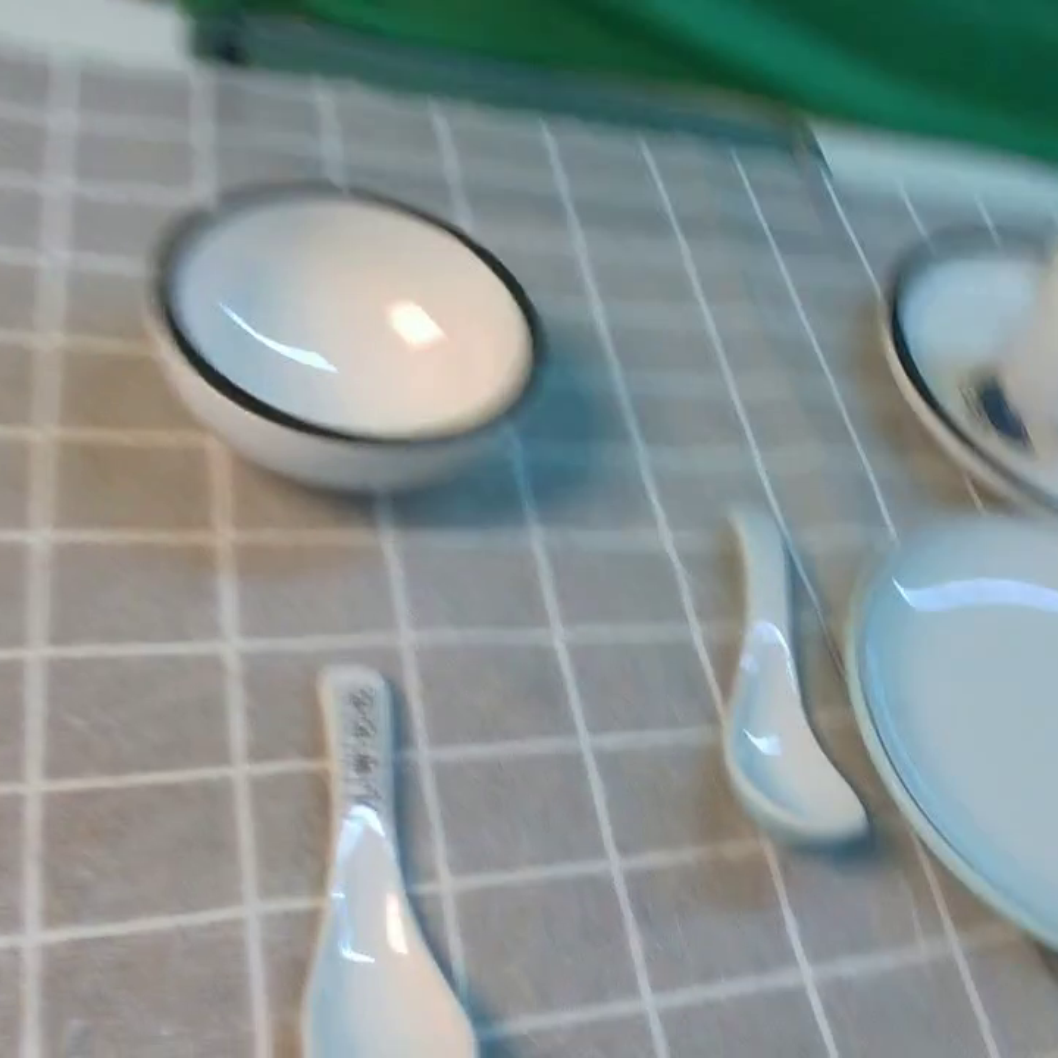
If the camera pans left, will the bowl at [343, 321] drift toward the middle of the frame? yes
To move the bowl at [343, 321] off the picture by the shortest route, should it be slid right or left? left
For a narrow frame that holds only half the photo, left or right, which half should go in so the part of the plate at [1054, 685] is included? right
